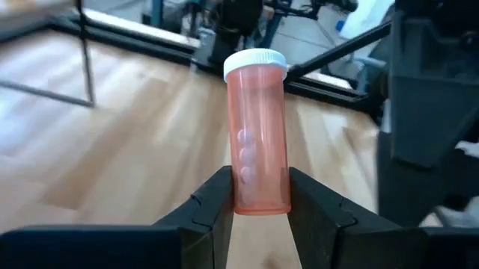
How far should the jaws open to grab the pink-red bottle at pixel [257, 134] (inches)? Return JSON.
=> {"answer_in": 0.9}
How long is the pink-red bottle at pixel [257, 134] in actual size (inches)? Return JSON.
=> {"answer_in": 2.6}
From this vantage point, how far off is the pink-red bottle at pixel [257, 134] (inches)? Return JSON.
=> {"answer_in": 3.7}
